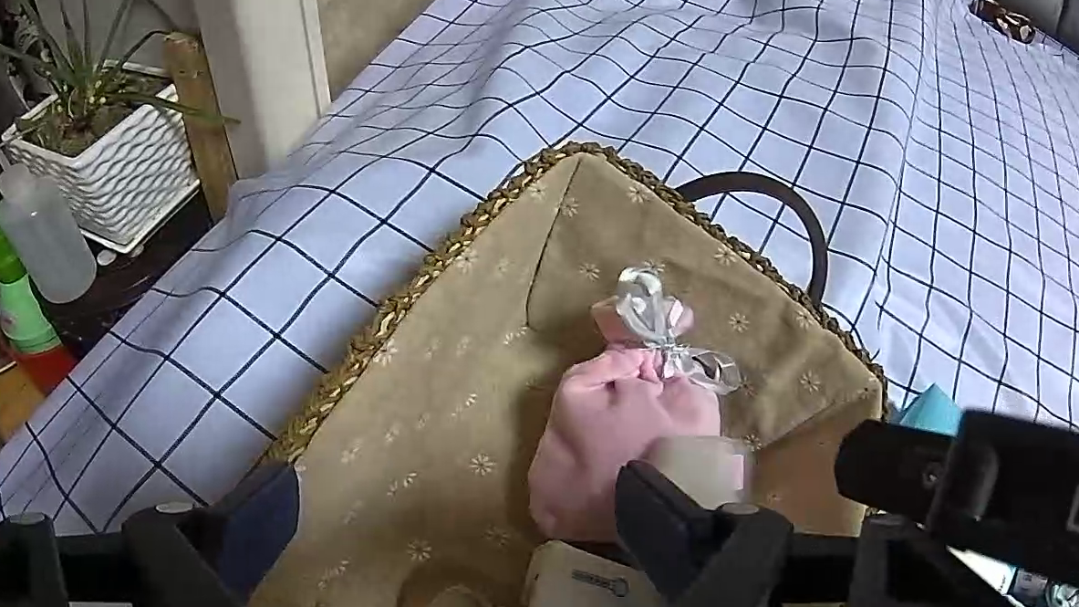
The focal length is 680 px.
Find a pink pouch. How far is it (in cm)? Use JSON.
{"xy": [649, 389], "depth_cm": 26.7}
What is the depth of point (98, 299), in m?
0.56
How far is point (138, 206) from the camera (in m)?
0.55
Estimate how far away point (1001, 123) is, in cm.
48.4
